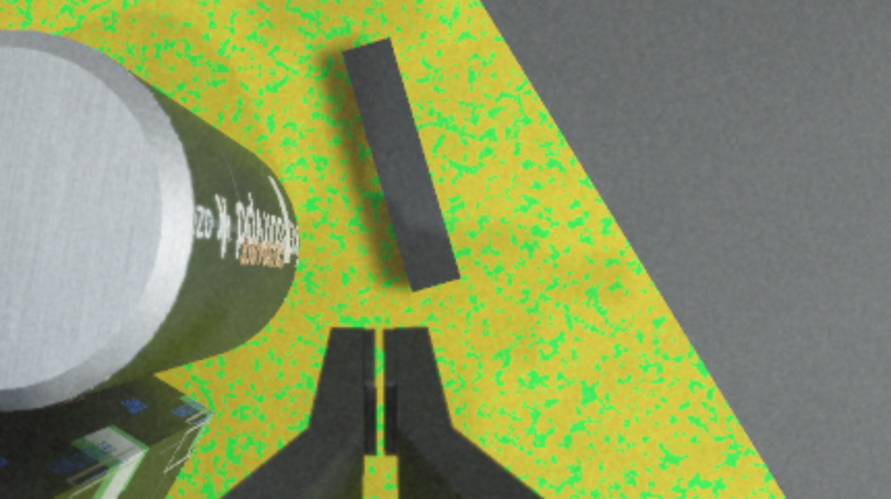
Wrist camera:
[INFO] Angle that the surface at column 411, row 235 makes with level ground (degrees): 0 degrees
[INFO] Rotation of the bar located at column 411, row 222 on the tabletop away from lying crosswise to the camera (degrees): 74 degrees
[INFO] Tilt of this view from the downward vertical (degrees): 2 degrees
